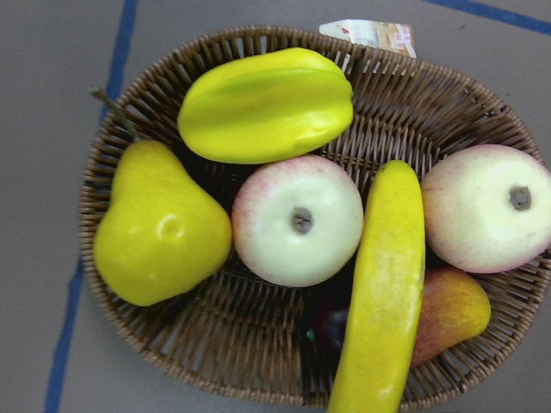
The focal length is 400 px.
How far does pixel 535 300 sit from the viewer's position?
27.2 cm

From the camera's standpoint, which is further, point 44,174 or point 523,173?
point 44,174

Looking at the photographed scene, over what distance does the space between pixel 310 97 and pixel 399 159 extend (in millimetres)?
107

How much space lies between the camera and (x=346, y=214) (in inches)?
8.59

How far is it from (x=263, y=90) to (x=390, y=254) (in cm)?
11.3

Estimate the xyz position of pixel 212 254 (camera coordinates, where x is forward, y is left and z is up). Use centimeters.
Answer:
(20.8, 3.4, -2.6)

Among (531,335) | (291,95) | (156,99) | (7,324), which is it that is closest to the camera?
(291,95)

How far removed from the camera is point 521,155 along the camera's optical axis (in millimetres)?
234

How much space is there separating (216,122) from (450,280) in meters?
0.17

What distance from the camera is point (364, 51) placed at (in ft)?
0.82

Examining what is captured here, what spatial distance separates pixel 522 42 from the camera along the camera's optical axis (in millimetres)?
313

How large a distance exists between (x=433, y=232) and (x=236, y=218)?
0.12 m

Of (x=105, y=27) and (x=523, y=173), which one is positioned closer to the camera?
(x=523, y=173)

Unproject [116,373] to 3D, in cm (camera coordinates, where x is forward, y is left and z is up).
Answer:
(27.5, 11.1, -11.7)

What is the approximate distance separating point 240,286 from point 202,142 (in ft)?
0.36

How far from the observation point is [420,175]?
295 mm

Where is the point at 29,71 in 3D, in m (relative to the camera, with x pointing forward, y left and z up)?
(0.262, 0.163, 0.088)

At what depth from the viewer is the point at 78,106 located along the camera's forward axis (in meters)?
0.27

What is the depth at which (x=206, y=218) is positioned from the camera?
206mm

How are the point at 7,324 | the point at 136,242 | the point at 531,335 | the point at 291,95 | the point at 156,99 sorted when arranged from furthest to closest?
1. the point at 531,335
2. the point at 7,324
3. the point at 156,99
4. the point at 291,95
5. the point at 136,242

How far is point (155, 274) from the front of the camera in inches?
7.82

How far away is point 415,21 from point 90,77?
0.24 metres

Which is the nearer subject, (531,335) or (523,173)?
(523,173)
